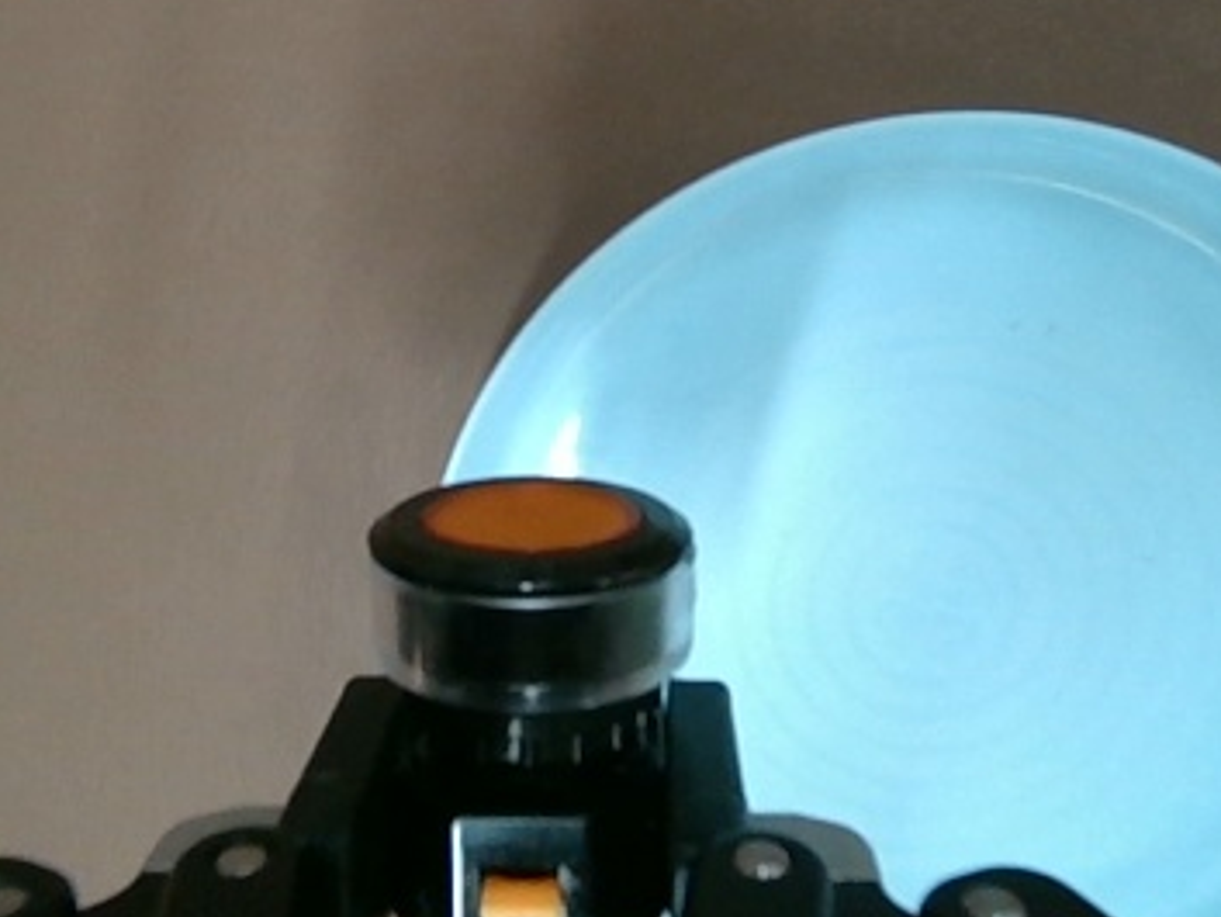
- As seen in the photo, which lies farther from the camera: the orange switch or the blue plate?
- The blue plate
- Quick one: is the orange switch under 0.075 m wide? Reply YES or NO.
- YES
